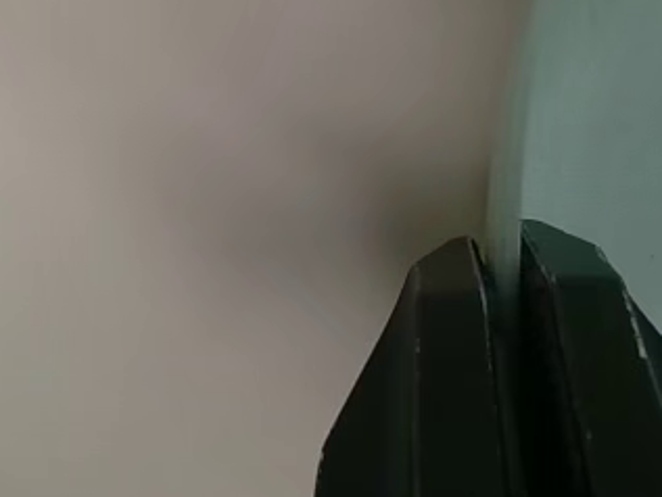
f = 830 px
How far into the scene is the spot at (143, 7), counting from the camera?
A) 8.6 centimeters
B) 12.2 centimeters
C) 6.1 centimeters
-> B) 12.2 centimeters
I need to know: is the spot at (32, 274) over 6 centimeters from the camera?
A) No
B) Yes
-> B) Yes
Depth estimate for the spot at (188, 326), please.
A) 12.6 centimeters
B) 8.7 centimeters
-> A) 12.6 centimeters
Checking: how far is the spot at (182, 128) from my camera right now?
A) 6.7 centimeters
B) 12.5 centimeters
-> B) 12.5 centimeters
What is the depth value of the spot at (566, 326)?
A) 10.7 centimeters
B) 4.6 centimeters
C) 16.3 centimeters
D) 7.0 centimeters
-> D) 7.0 centimeters
Could you estimate how far the spot at (293, 36) is from the camera?
A) 7.0 centimeters
B) 3.9 centimeters
C) 2.2 centimeters
D) 12.5 centimeters
-> D) 12.5 centimeters
Checking: how far is the spot at (34, 97) from my camera right now?
A) 43.1 centimeters
B) 18.5 centimeters
C) 28.3 centimeters
D) 12.1 centimeters
-> D) 12.1 centimeters
